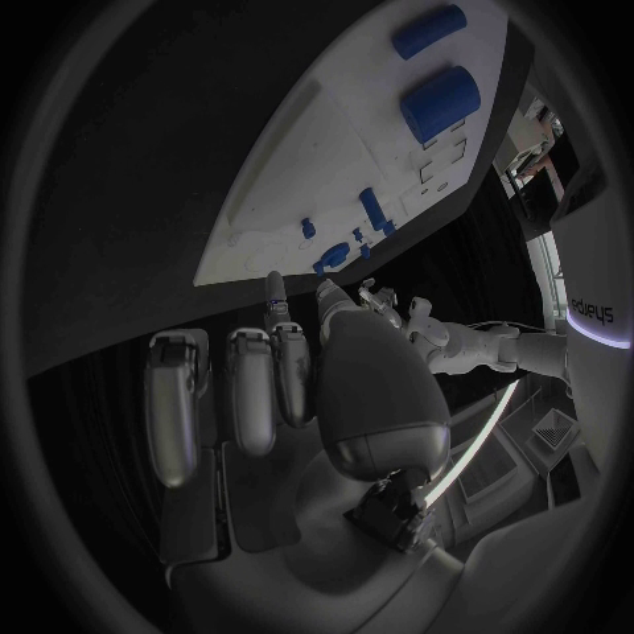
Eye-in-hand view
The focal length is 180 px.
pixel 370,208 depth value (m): 0.167
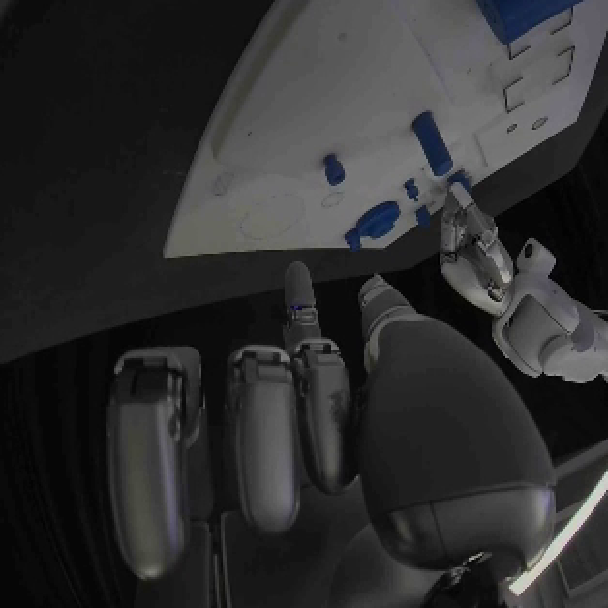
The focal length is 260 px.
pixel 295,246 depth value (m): 0.323
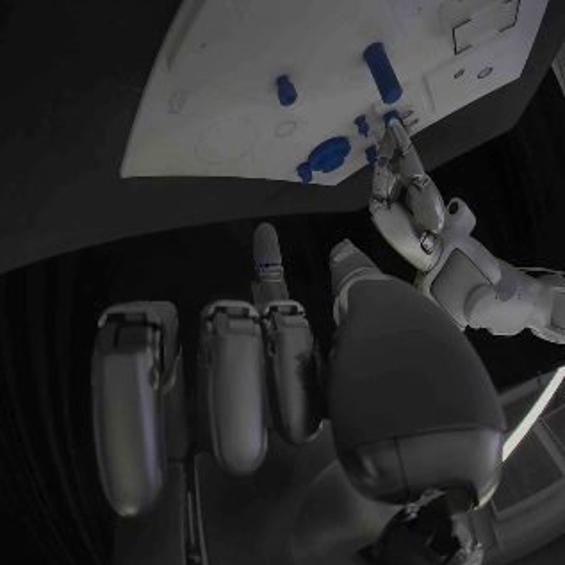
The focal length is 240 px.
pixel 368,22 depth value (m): 0.114
